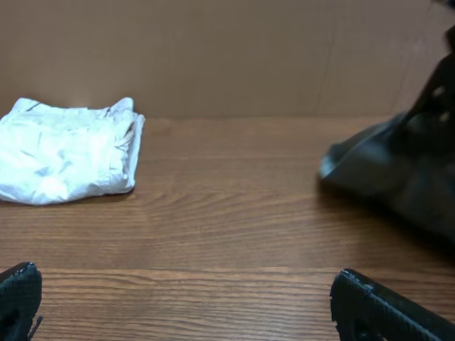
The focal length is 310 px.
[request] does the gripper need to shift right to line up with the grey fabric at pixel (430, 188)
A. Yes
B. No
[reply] A
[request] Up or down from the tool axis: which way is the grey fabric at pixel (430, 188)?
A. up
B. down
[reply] B
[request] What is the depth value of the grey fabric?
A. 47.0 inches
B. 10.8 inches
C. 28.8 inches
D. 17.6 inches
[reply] B
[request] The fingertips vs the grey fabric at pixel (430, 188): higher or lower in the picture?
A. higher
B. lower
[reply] B
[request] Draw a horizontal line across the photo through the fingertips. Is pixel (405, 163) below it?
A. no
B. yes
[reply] A
